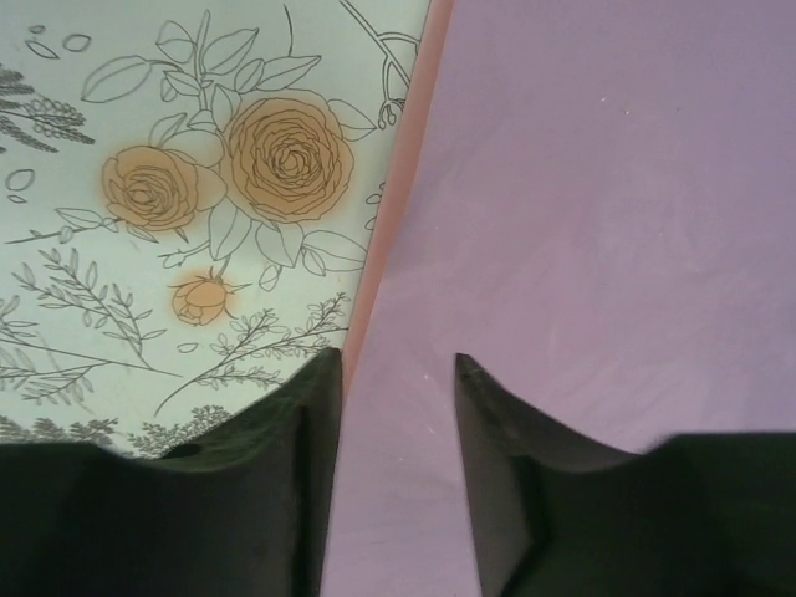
The side of the gripper that the lilac paper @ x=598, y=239 is on is the right.
The fingertips would draw even with the lilac paper after a forward move of 5.4 centimetres.
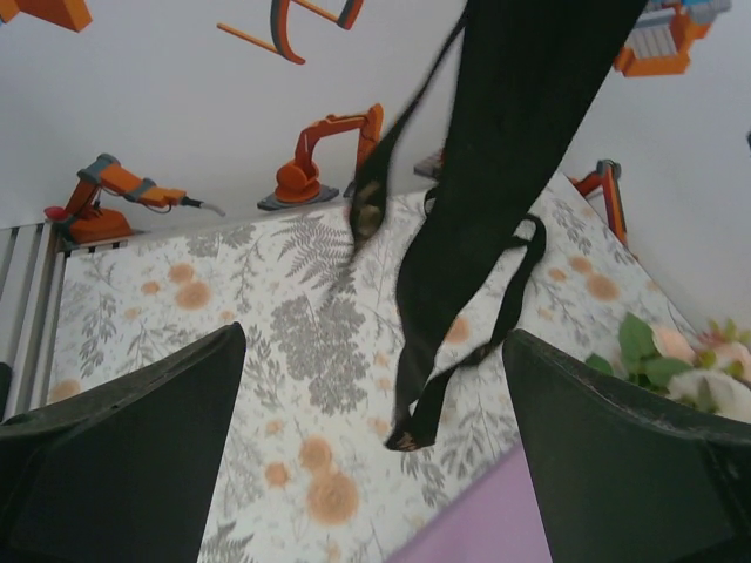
The side of the gripper that the purple paper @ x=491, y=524 is on is the right.
The fingertips would draw even with the purple paper after a forward move of 1.0 centimetres.
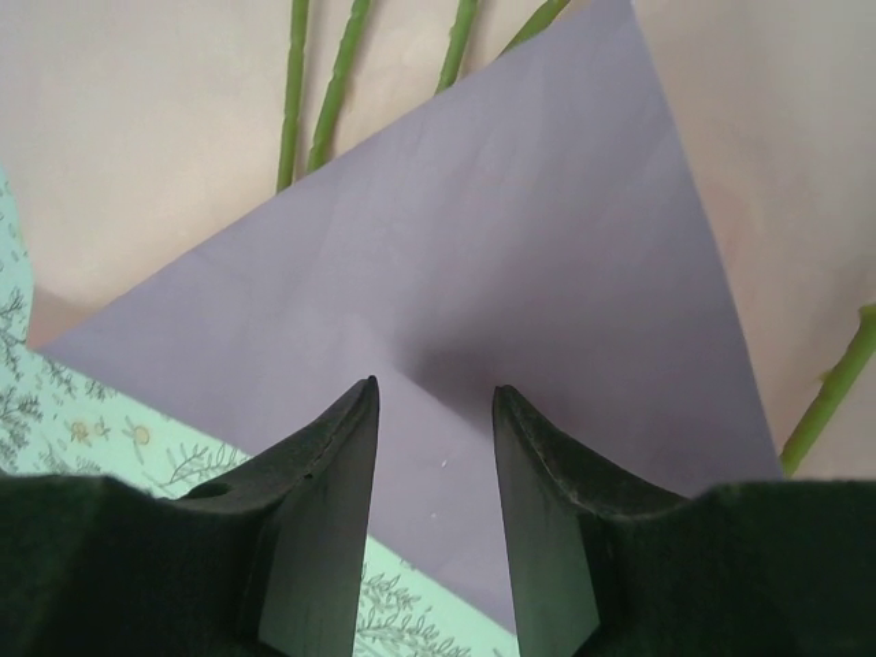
The side of the gripper that the green stem @ x=841, y=377 is on is the right.
The fingertips would draw even with the flower stem @ x=299, y=28 after a forward move of 10.3 centimetres.
